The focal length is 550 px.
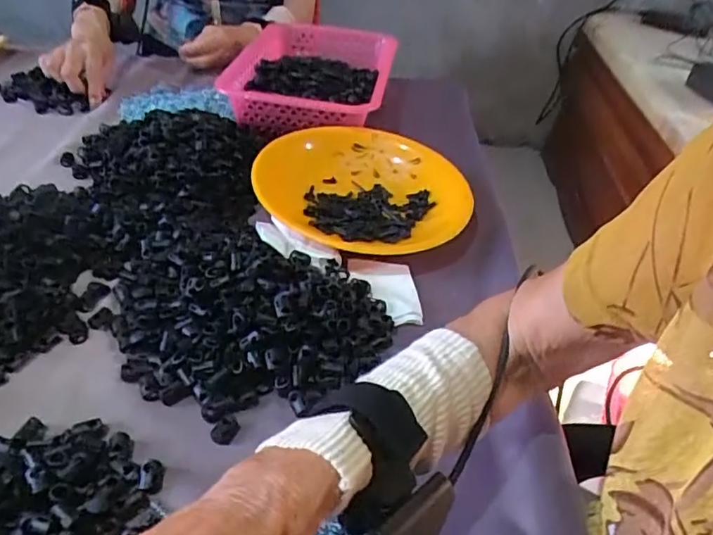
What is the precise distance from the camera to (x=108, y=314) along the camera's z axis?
48.5 centimetres

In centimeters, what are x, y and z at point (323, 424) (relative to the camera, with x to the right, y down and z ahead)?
(-1.6, 7.7, 27.0)

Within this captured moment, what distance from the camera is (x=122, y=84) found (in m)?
0.87

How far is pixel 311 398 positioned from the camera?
434mm

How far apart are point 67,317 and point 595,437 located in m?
0.47

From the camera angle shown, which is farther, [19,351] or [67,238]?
[67,238]

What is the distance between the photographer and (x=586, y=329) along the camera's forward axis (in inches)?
11.62

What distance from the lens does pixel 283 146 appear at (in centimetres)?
66.4

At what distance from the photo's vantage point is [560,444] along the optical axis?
391 millimetres

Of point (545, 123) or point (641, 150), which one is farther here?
point (545, 123)

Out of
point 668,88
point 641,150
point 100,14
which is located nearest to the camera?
point 100,14

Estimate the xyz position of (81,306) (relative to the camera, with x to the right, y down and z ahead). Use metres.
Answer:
(-0.244, 0.035, 0.489)

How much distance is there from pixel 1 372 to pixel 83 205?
192 mm

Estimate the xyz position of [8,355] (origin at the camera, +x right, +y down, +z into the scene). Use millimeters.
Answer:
(-274, 69, 435)

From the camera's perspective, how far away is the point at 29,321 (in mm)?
453

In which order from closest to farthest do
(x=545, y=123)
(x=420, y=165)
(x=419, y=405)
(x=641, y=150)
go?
(x=419, y=405) < (x=420, y=165) < (x=641, y=150) < (x=545, y=123)

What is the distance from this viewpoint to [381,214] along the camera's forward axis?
2.073 ft

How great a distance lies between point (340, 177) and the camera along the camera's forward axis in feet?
2.23

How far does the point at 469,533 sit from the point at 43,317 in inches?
14.77

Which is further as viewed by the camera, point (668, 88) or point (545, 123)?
point (545, 123)

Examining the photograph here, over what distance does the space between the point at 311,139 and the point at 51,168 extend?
0.32 meters

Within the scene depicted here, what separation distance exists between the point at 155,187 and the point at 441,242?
314 mm

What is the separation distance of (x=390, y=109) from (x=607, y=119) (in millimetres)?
709
